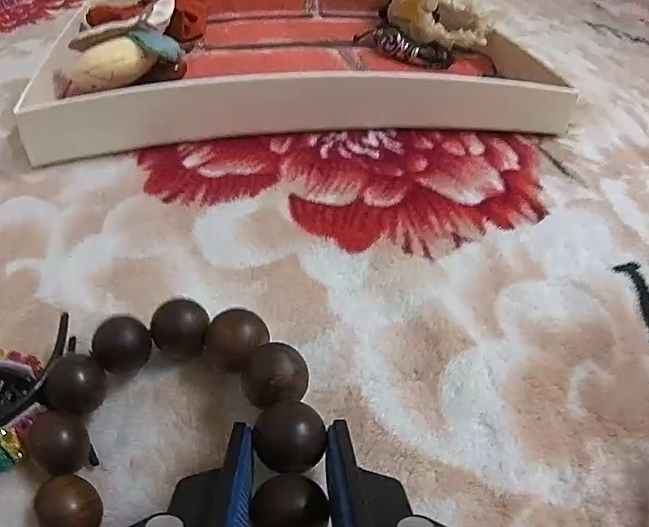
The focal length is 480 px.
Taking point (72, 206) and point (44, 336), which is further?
point (72, 206)

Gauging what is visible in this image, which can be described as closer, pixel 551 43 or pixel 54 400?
pixel 54 400

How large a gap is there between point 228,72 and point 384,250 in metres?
0.183

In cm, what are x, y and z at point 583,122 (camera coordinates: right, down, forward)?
(19.1, -10.8, 31.0)

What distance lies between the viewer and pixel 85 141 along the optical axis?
0.719ft

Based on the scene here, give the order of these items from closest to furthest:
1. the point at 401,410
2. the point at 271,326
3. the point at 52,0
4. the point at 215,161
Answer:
the point at 401,410 → the point at 271,326 → the point at 215,161 → the point at 52,0

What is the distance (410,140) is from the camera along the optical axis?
0.263 meters

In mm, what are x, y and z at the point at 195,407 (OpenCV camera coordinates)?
(-39, 44, 139)

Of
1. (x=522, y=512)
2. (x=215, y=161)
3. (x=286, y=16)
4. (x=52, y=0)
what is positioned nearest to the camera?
(x=522, y=512)

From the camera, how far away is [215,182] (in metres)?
0.218

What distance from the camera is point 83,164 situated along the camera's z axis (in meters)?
0.225

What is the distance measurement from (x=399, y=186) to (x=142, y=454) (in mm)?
164

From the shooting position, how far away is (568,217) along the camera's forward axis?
0.227 meters

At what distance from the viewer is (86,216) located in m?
0.197

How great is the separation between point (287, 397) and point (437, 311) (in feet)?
0.235

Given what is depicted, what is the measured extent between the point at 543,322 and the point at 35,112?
0.246 m

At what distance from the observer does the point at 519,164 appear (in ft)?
0.857

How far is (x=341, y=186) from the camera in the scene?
22.3cm

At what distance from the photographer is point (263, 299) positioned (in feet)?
0.562

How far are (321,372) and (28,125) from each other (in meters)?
0.186

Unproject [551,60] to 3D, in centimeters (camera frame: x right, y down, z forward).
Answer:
(21.2, -19.3, 38.7)

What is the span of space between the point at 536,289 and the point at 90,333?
0.570 ft

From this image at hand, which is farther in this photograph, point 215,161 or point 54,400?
point 215,161
